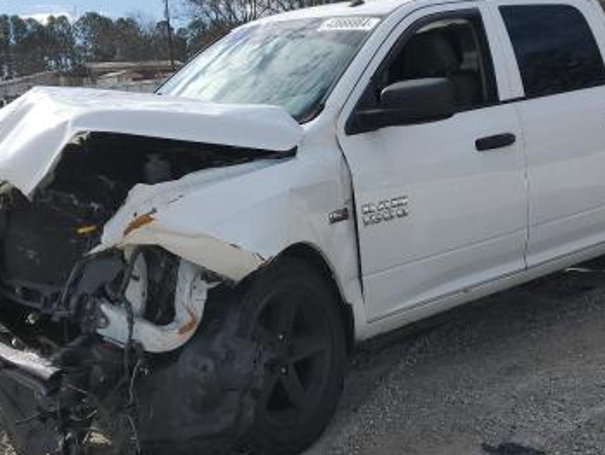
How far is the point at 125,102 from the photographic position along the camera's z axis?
3.84 metres

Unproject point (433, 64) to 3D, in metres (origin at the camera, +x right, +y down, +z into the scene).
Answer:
(0.68, -0.84, 4.62)

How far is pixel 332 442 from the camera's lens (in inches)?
159

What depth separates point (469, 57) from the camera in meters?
4.76

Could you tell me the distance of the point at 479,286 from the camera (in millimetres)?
4636

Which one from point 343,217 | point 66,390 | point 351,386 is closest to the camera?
point 66,390

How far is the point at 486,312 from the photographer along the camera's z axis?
582 centimetres

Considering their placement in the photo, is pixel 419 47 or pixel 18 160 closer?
pixel 18 160

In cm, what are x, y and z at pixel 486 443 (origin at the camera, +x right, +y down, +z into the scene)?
(80, 94, 389)

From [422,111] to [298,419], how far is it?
1.43 meters

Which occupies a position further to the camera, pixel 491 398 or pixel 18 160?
pixel 491 398

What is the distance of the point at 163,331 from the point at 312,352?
0.72m

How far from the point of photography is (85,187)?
3.77m

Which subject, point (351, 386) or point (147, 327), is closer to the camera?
point (147, 327)

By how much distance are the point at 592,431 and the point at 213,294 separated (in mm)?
1760

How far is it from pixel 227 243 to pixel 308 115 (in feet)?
3.03

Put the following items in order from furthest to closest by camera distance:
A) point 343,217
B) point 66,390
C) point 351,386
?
point 351,386 > point 343,217 > point 66,390

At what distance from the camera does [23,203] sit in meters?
4.10

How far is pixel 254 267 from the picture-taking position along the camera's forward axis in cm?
350

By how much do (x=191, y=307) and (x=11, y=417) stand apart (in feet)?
3.21

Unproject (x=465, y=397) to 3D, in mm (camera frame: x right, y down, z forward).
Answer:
(808, 837, 4422)

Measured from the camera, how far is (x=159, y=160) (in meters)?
3.71

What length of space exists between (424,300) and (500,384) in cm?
62
